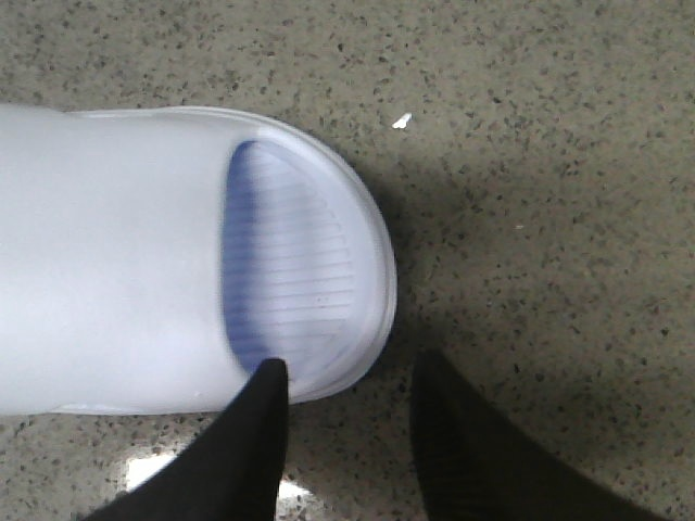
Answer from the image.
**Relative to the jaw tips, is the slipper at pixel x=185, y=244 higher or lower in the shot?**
In the shot, the slipper at pixel x=185, y=244 appears higher than the jaw tips.

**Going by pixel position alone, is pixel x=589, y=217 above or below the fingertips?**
In the image, pixel x=589, y=217 is above the fingertips.

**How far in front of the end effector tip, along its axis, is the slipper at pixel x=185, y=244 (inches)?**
About 1.4in, forward only.

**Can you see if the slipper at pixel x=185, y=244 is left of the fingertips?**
Yes.

